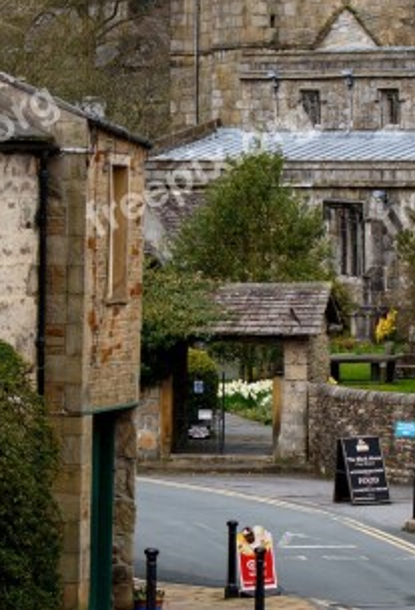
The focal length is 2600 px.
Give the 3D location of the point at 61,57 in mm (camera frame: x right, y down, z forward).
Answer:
(-3536, -5979, 62796)

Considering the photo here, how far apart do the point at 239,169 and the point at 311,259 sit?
285 centimetres

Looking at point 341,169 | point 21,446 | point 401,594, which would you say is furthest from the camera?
point 341,169

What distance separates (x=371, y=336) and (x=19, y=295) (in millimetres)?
52030

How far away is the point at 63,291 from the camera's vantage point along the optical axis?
2550cm

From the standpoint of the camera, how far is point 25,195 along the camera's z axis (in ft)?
82.8

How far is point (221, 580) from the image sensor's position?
3217cm

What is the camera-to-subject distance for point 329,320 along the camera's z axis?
52966mm

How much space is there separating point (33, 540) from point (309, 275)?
38963mm

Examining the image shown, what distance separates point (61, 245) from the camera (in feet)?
83.6

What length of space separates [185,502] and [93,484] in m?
15.8

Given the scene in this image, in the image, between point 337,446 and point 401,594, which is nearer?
point 401,594

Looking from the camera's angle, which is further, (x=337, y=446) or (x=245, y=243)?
(x=245, y=243)

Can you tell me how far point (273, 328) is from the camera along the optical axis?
5086 cm

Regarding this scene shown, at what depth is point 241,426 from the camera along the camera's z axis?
57188 mm

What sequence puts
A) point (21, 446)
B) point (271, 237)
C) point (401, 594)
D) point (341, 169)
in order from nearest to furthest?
point (21, 446), point (401, 594), point (271, 237), point (341, 169)

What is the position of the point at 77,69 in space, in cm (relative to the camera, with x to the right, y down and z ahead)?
(-330, -597, 6586)

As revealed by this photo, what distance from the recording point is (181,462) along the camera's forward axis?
50340 millimetres

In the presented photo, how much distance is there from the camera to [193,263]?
62.9 meters

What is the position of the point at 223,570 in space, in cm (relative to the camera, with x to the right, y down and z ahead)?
(20, 337, 3314)

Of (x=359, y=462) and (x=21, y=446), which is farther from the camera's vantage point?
(x=359, y=462)

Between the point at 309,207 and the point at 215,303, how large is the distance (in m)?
23.2

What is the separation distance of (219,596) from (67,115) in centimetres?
742
